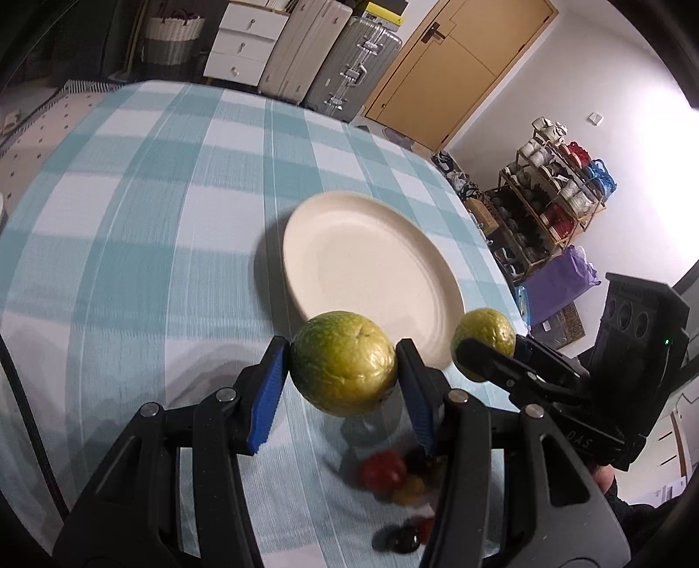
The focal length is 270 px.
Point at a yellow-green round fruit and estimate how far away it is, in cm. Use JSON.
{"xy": [343, 369], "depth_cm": 9.9}
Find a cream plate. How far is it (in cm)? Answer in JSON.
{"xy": [353, 255], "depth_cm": 25.9}
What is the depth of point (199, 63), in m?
1.020
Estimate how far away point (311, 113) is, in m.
0.426
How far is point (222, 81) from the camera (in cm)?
115.8
